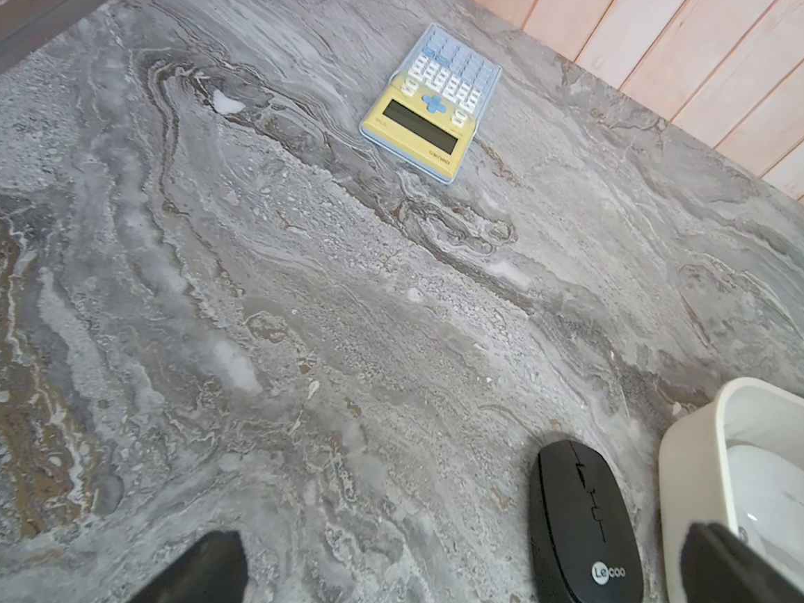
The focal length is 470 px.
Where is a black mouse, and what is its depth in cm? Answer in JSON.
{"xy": [584, 544], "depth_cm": 24.1}
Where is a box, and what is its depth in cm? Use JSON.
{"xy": [688, 451], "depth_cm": 29.0}
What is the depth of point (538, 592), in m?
0.25
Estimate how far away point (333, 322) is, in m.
0.28
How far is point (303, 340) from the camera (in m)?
0.26
